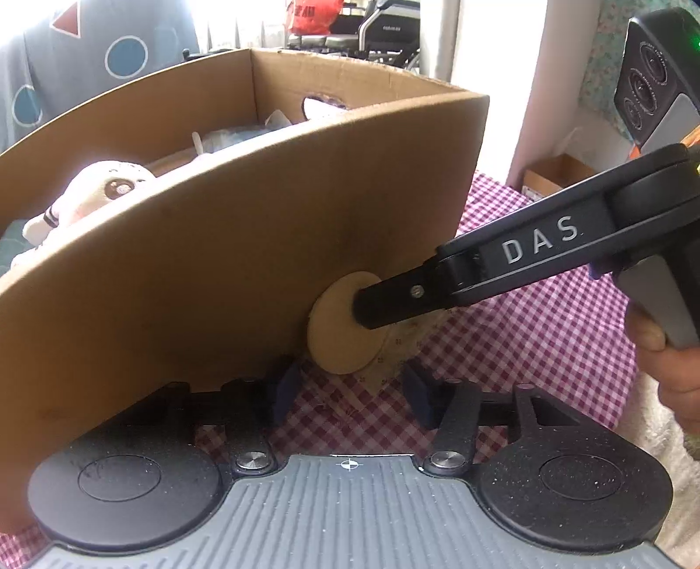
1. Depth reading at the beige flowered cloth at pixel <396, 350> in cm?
17.0
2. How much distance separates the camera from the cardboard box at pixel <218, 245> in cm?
8.7
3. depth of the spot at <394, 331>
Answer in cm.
17.8
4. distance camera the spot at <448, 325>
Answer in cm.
18.4
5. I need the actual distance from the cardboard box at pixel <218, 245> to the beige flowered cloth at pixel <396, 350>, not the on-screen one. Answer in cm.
11.3
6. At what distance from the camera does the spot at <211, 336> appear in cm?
10.5
